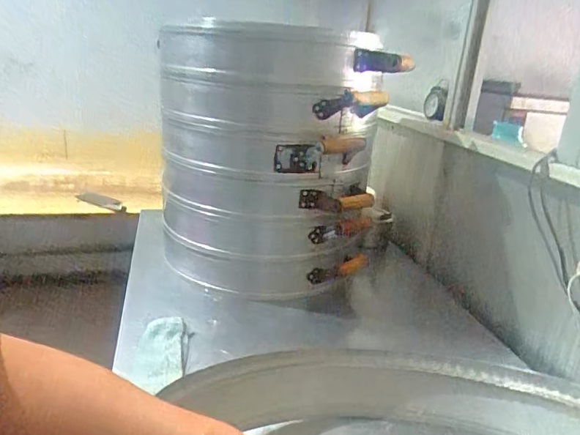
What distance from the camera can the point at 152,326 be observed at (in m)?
0.926

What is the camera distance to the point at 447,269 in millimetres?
1226

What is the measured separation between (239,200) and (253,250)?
120mm

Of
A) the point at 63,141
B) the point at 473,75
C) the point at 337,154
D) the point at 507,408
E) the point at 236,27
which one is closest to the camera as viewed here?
the point at 507,408

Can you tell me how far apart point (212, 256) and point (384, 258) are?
531 mm

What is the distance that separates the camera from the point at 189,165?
1.033 m

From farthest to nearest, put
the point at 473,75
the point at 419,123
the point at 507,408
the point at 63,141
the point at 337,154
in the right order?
the point at 63,141, the point at 419,123, the point at 473,75, the point at 337,154, the point at 507,408

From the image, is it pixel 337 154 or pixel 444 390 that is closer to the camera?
pixel 444 390

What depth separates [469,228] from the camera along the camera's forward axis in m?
1.170

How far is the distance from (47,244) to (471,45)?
1.880 metres

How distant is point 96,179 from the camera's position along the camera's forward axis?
206.4 centimetres

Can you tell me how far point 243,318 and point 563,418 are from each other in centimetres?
62.9

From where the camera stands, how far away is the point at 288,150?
942 millimetres

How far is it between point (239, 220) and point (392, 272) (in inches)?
20.53

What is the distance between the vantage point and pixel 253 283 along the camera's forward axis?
3.528 ft

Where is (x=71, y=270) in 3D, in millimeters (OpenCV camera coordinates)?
(-983, 239, 2072)

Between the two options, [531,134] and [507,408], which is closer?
[507,408]

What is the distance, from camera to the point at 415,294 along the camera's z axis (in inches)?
48.41

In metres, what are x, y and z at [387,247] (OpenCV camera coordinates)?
(0.279, 0.087, 1.327)

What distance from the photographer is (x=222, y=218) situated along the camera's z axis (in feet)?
3.331

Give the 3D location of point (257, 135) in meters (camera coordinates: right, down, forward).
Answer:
(-0.066, -0.166, 0.927)

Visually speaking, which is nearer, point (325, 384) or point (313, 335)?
point (325, 384)

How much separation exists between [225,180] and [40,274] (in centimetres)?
150.8
